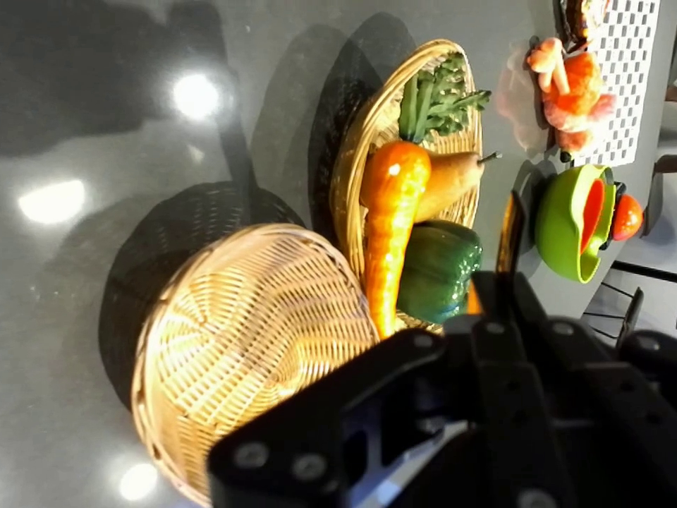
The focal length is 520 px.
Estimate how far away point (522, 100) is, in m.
0.680
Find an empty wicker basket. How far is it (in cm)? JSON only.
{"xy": [243, 332], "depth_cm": 34.1}
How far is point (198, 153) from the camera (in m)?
0.299
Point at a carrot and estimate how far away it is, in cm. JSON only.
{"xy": [392, 219], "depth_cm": 33.9}
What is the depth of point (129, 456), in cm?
30.1
